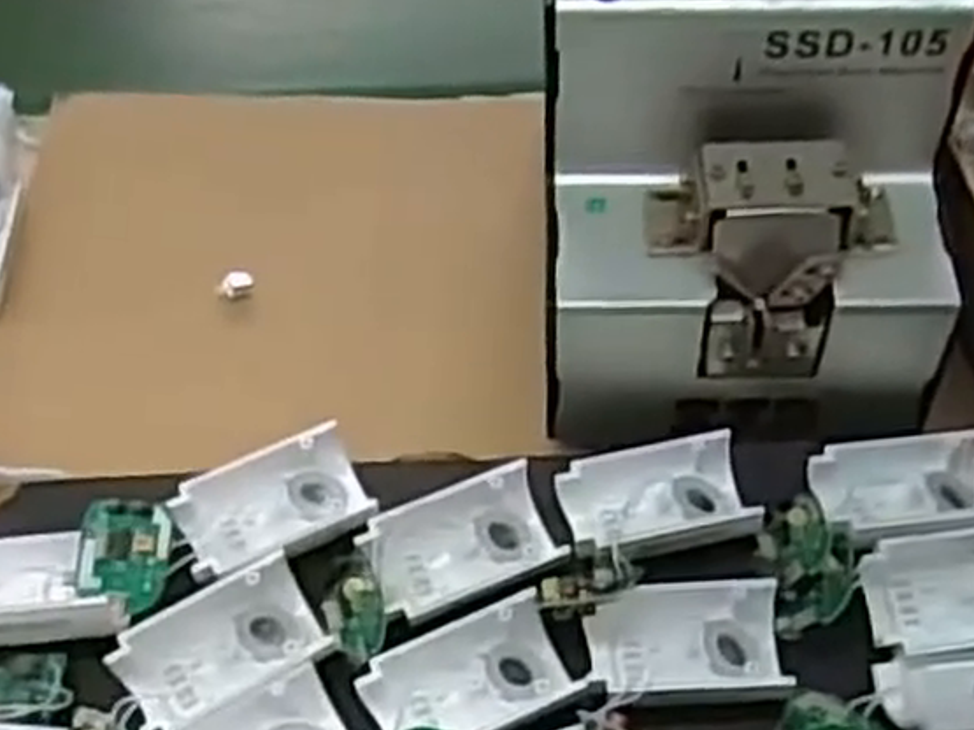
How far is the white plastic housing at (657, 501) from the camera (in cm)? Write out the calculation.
Edges: (576, 549), (763, 509)
Real size ≈ 6.0 cm
Size in pixels = √((763 − 576)² + (549 − 509)²) = 191 px
Focal length ≈ 1340 px
Distance = focal length × real size ÷ size in pixels = 1340 × 6.0 ÷ 191 = 42.1 cm
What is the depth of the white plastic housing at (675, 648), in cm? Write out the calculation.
Edges: (588, 647), (776, 637)
Real size ≈ 5.5 cm
Size in pixels = √((776 − 588)² + (647 − 637)²) = 188 px
Distance = focal length × real size ÷ size in pixels = 1340 × 5.5 ÷ 188 = 39.2 cm
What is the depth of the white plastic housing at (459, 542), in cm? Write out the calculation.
Edges: (375, 577), (538, 510)
Real size ≈ 5.4 cm
Size in pixels = √((538 − 375)² + (577 − 510)²) = 176 px
Distance = focal length × real size ÷ size in pixels = 1340 × 5.4 ÷ 176 = 41.1 cm
